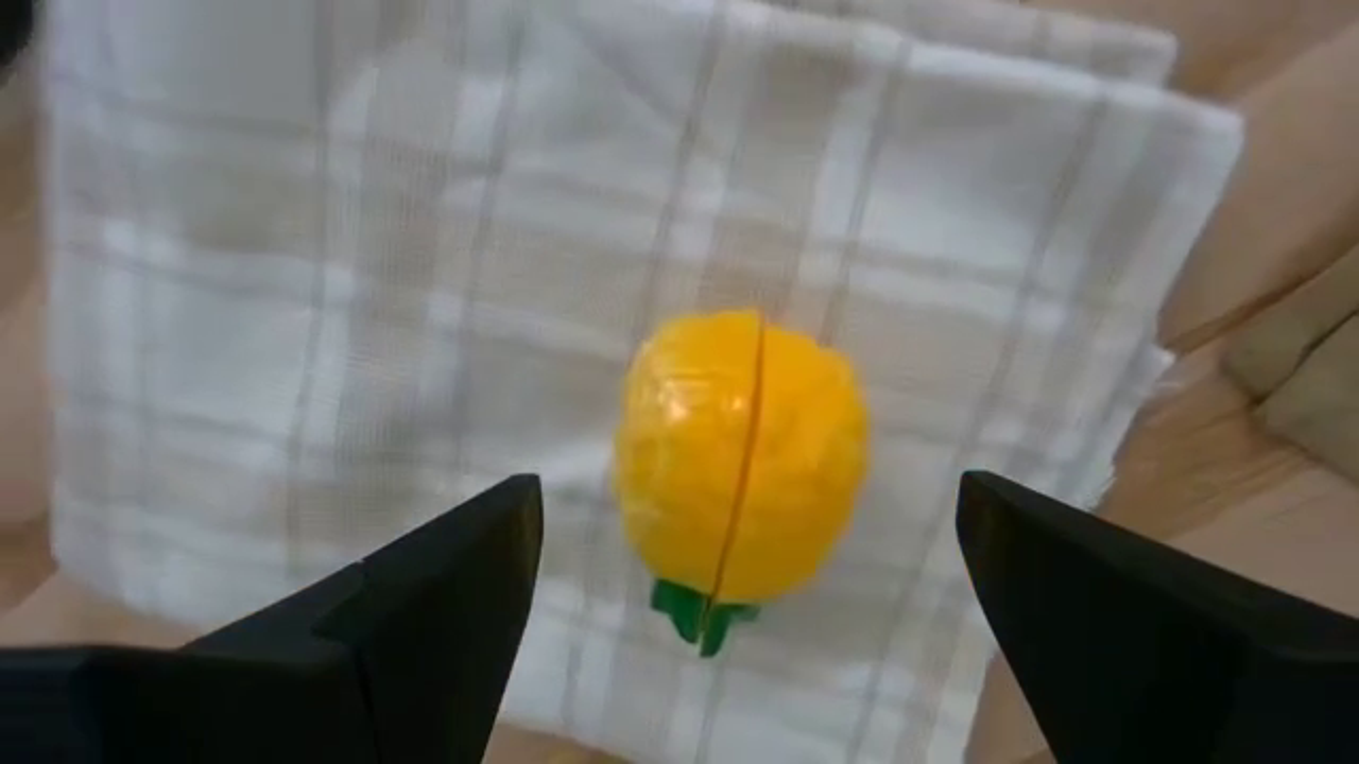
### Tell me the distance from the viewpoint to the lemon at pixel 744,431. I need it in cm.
Roughly 11.0 centimetres

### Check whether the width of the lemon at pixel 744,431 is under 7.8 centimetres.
Yes

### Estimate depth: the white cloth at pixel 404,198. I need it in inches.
Roughly 5.8 inches

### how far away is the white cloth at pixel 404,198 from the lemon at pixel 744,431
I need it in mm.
Roughly 93 millimetres

